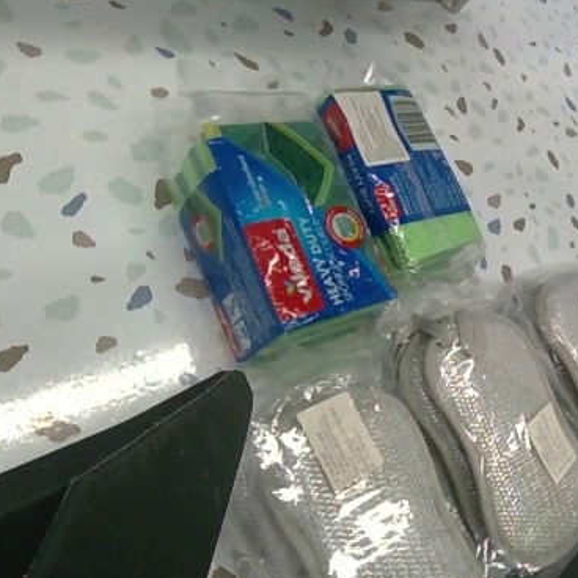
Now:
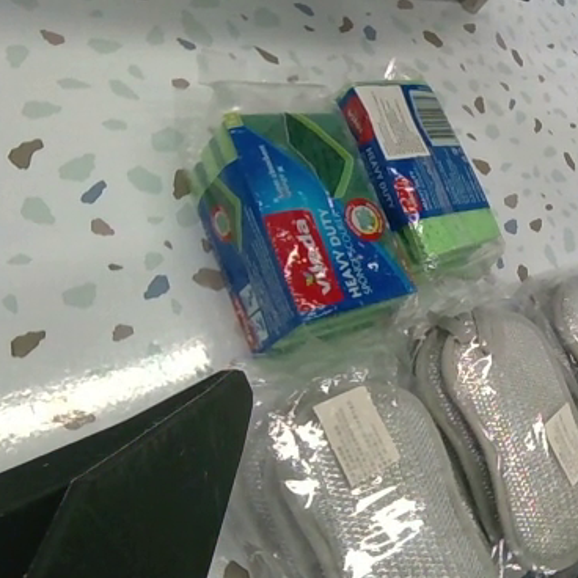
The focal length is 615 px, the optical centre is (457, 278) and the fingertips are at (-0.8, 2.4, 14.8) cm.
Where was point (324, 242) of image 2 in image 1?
[304, 250]
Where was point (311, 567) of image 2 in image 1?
[297, 572]
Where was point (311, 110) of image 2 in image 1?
[291, 118]
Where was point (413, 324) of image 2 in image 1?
[396, 328]
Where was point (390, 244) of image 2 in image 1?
[371, 250]
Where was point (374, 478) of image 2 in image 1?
[357, 482]
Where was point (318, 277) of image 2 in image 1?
[299, 285]
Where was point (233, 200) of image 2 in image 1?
[213, 210]
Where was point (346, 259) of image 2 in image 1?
[327, 267]
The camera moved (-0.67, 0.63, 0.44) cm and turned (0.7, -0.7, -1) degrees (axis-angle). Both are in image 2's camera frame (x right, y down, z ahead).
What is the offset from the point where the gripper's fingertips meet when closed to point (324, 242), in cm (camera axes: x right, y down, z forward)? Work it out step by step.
Match in image 1: (304, 250)
Lens distortion: small
With the camera's turn undone = (304, 250) rotated by (-0.7, 0.7, 1) degrees = (312, 255)
Shift in y = 255 − 242 = 13 px
Pixels from centre = 255 − 278 = -23 px
Depth = (focal length × move down − pixels from centre × move ahead) ÷ shift = (615 × 0.63 − (-23) × 0.44) ÷ 13 = (387.45 − (-10.12)) ÷ 13 = 397.57 ÷ 13 = 30.6 cm
Right of the camera = (x − centre x) × depth ÷ focal length = (324 − 457) × 30.6 ÷ 615 = -6.6 cm
Down from the camera = (y − centre y) × depth ÷ focal length = (242 − 278) × 30.6 ÷ 615 = -1.8 cm
Offset = (right, down, depth) − fingertips = (-6.6, -1.8, 30.6) − (-0.8, 2.4, 14.8) = (-5.8, -4.2, 15.8) cm
Between the fingers? no
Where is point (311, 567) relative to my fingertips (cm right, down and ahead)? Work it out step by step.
Match in image 1: (297, 572)
Lens distortion: small, but the parallax is too slight for a reliable depth
Depth ≈ 25.8 cm
Right of the camera ≈ -6.2 cm
Down from the camera ≈ 12.3 cm
Offset = (right, down, depth) − fingertips = (-6.2, 12.3, 25.8) − (-0.8, 2.4, 14.8) = (-5.4, 9.9, 11.0) cm
Between the fingers? no
